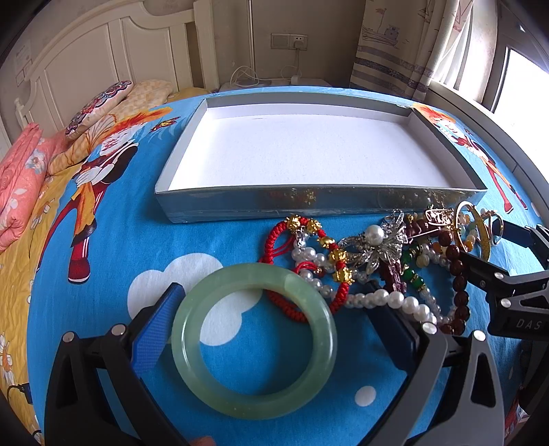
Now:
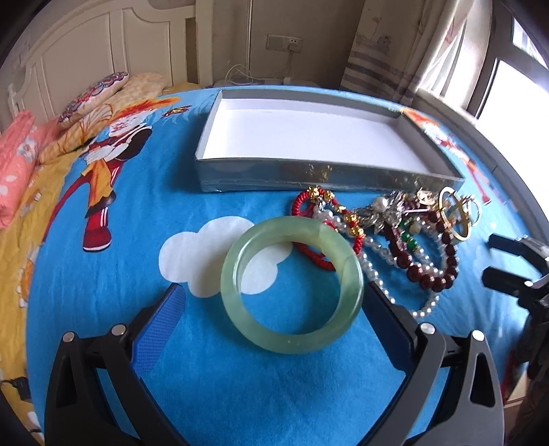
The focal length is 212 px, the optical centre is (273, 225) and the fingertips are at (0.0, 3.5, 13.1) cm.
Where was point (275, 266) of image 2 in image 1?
[240, 316]
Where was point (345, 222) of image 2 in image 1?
[331, 261]
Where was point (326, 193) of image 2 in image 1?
[309, 223]
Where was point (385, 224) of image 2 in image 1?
[380, 261]
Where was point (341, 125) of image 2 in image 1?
[343, 128]
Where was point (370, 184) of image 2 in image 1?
[370, 205]
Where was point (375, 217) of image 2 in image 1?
[368, 253]
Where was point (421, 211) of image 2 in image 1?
[431, 232]
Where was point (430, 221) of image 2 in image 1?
[442, 246]
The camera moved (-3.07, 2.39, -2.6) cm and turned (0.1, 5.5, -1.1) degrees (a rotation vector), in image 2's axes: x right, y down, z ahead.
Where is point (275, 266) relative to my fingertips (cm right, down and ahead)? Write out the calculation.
Same point in image 1: (240, 316)
Lens distortion: small
Corrected for the turn = (240, 316) rotated by (-0.1, -5.5, 1.1) degrees = (217, 317)
Parallax in x = 217 − 275 = -58 px
Pixels from centre = 217 − 273 = -56 px
Depth = (focal length × move right − pixels from centre × move ahead) / parallax = (212 × (-3.07) − (-56) × (-2.6)) / (-58) = (-650.84 − 145.6) / (-58) = -796.44 / (-58) = 13.7 cm
Right of the camera = (x − centre x) × depth / focal length = (275 − 273) × 13.7 / 212 = 0.1 cm
Down from the camera = (y − centre y) × depth / focal length = (266 − 225) × 13.7 / 212 = 2.6 cm
From the fingertips = (right, down, depth) − fingertips = (0.1, 2.6, 13.7) − (0.0, 3.5, 13.1) = (0.1, -0.9, 0.6) cm
Between the fingers? maybe
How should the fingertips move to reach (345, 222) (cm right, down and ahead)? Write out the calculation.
Same point in image 1: (331, 261)
Lens distortion: small
Corrected for the turn = (331, 261) rotated by (-0.1, -5.5, 1.1) degrees = (309, 262)
Parallax in y = 262 − 222 = 40 px
Pixels from centre = 262 − 225 = 37 px
Depth = (focal length × move down − pixels from centre × move ahead) / parallax = (212 × 2.39 − 37 × (-2.6)) / 40 = (506.68 − (-96.2)) / 40 = 602.88 / 40 = 15.1 cm
Right of the camera ≈ 5.3 cm
Down from the camera ≈ -0.3 cm
From the fingertips = (right, down, depth) − fingertips = (5.3, -0.3, 15.1) − (0.0, 3.5, 13.1) = (5.3, -3.8, 2.0) cm
Between the fingers? no
